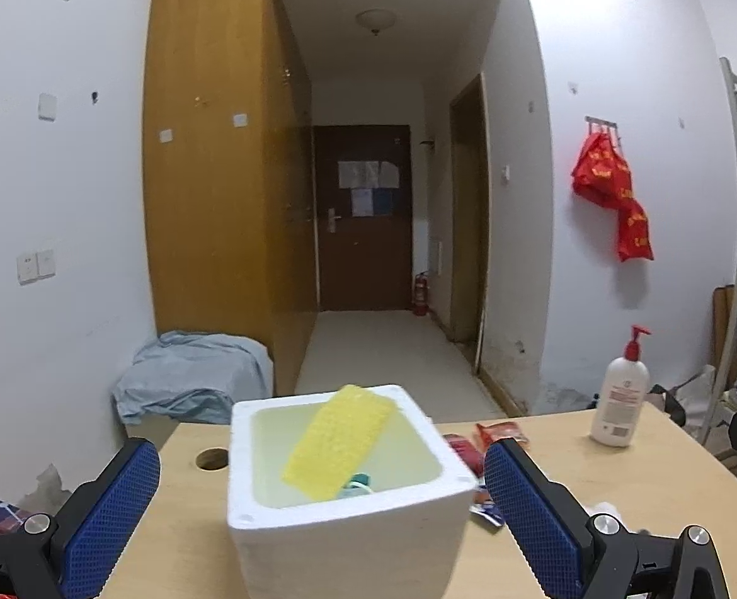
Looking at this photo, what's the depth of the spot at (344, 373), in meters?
2.66 meters.
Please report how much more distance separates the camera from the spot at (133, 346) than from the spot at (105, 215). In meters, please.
0.21 meters.
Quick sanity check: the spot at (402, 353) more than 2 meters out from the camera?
Yes.
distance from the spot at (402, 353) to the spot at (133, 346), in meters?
2.06 meters.
